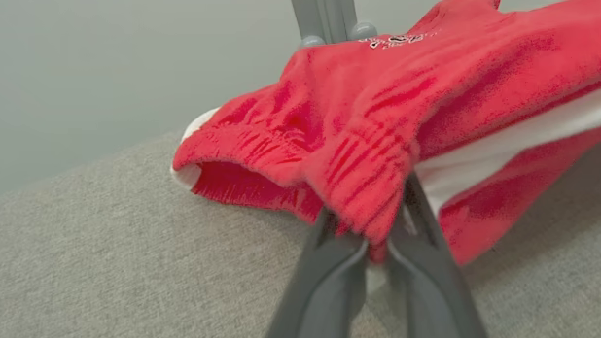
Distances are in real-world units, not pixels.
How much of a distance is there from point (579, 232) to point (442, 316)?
14.9 cm

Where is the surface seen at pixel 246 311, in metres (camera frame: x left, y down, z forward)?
(0.021, 0.057, 0.197)

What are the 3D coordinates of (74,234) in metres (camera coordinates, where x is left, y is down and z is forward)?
(0.115, 0.033, 0.260)

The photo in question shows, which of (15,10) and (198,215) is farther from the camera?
(15,10)

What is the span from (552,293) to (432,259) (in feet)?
0.396

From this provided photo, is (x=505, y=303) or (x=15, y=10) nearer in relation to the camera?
(x=505, y=303)

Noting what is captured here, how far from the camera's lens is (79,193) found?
0.289 meters

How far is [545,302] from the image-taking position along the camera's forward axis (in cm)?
16.7

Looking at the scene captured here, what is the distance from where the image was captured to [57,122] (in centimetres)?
59.2

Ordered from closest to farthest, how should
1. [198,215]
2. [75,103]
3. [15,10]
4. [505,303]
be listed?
[505,303] → [198,215] → [15,10] → [75,103]

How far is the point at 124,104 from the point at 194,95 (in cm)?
8.1

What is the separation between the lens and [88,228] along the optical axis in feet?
0.854

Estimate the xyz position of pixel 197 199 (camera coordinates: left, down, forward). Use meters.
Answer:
(0.052, 0.015, 0.254)

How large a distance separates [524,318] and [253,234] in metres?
0.122

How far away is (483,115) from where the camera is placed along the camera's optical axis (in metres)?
0.121

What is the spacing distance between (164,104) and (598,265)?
543 mm

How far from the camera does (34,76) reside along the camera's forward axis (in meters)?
0.552

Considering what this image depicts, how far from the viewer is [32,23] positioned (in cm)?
51.9

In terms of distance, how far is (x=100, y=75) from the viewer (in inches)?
22.61

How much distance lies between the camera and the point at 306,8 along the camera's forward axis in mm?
599

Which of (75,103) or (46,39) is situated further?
(75,103)

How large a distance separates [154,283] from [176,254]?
0.016 metres

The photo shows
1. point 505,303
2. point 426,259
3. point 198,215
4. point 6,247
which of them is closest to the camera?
point 426,259
